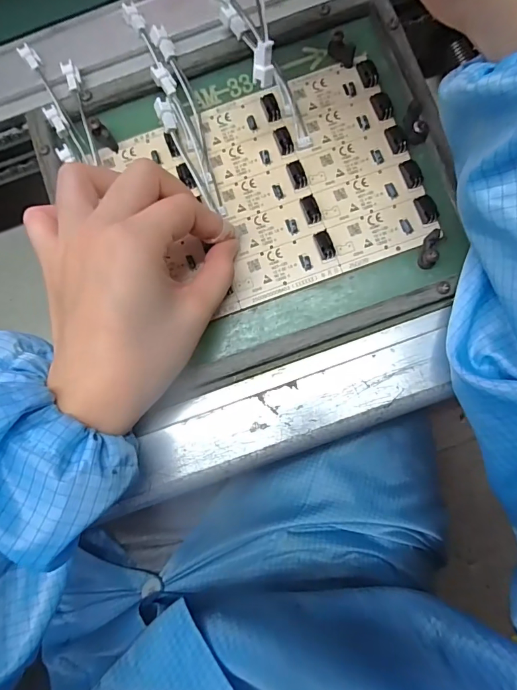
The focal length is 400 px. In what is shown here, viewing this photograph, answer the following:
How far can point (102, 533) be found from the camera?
42.1cm

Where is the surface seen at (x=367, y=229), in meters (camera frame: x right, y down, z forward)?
(0.067, -0.071, 0.248)

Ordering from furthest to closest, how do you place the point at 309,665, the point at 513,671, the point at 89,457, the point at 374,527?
the point at 374,527, the point at 309,665, the point at 513,671, the point at 89,457

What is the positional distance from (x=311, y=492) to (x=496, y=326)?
27.3 centimetres

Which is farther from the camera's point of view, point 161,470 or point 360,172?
point 360,172

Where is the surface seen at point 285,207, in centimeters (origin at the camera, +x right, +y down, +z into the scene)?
(1.7, -8.5, 25.0)

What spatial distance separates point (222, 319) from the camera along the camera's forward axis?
245 mm

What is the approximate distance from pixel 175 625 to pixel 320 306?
23.7cm

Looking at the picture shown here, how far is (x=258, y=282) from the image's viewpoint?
0.246 m

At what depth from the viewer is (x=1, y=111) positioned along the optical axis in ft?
0.861

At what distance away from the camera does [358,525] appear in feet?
1.340

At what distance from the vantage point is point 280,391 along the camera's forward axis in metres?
0.229

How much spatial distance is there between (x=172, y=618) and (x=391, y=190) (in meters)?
0.322

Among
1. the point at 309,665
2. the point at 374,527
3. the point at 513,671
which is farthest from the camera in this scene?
the point at 374,527

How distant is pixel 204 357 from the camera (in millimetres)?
239

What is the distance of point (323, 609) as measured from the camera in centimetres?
28.2

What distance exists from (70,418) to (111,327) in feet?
0.144

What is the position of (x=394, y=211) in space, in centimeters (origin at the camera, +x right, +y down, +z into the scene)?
(8.4, -8.2, 24.8)

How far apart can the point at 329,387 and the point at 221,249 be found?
0.099 m

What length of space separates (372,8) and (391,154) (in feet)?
0.312

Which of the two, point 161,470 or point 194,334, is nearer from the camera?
point 194,334

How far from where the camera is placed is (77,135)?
25.3cm

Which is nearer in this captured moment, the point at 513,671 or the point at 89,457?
the point at 89,457
